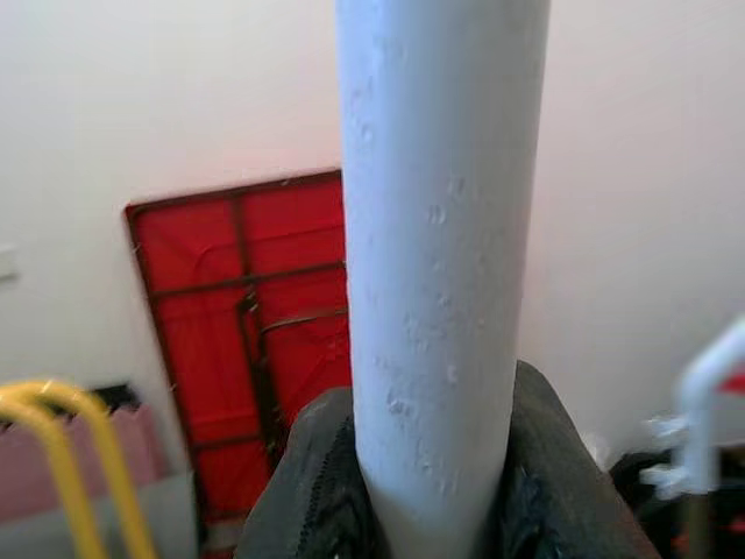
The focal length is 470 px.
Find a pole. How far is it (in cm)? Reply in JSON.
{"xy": [440, 75], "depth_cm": 5.7}
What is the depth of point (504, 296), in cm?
6.2
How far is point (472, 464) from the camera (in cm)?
6.3
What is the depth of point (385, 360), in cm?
6.0
